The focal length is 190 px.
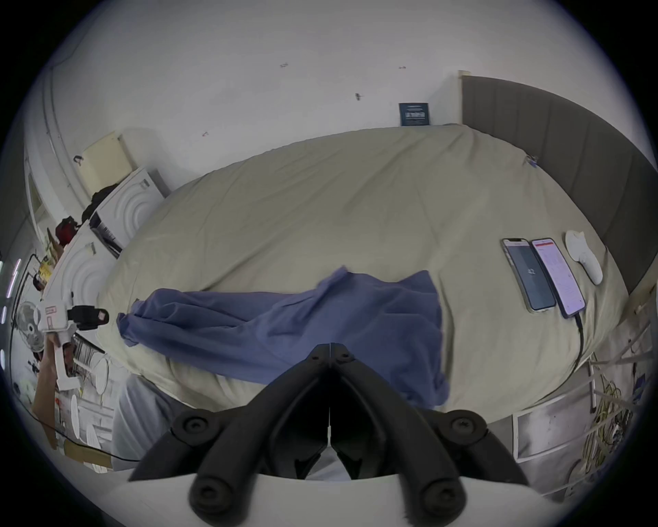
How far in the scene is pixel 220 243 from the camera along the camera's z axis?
0.439m

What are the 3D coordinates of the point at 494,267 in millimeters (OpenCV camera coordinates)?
(268, 7, 240)

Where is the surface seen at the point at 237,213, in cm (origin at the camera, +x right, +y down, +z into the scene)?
(-26.2, -14.3, 50.9)

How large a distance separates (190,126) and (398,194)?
4.731 feet

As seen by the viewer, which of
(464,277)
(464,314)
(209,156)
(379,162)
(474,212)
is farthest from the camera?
(209,156)

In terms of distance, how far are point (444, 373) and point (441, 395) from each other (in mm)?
28

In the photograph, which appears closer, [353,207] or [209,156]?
[353,207]

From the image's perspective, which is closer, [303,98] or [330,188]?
[330,188]

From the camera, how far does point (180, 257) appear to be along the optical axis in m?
0.456

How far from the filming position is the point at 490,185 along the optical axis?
1.140 ft

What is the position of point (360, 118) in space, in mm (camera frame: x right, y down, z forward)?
(179, -826, 905)

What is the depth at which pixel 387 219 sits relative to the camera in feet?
1.169

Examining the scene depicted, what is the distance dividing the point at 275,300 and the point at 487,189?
0.523m

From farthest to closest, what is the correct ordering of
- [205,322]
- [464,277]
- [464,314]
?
[205,322] > [464,277] > [464,314]

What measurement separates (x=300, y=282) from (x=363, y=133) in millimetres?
834

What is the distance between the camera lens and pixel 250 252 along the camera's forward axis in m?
0.387

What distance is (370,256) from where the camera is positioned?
31.2cm

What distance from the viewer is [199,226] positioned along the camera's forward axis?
1.754ft

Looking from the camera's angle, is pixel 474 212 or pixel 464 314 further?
pixel 474 212

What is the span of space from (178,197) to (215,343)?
3.777ft

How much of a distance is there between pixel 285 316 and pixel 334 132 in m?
1.109

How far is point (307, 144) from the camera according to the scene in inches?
33.13

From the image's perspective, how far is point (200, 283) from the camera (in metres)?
0.369
